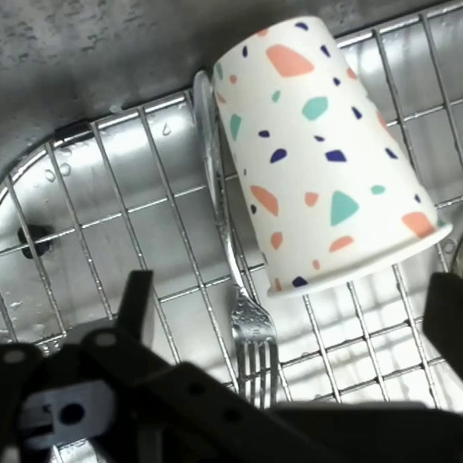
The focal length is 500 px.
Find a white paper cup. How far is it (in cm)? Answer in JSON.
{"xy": [344, 214], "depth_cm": 20.8}
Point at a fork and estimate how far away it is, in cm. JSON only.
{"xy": [255, 341], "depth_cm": 29.3}
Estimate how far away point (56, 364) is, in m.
0.114
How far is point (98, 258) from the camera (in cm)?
29.6
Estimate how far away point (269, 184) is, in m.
0.220
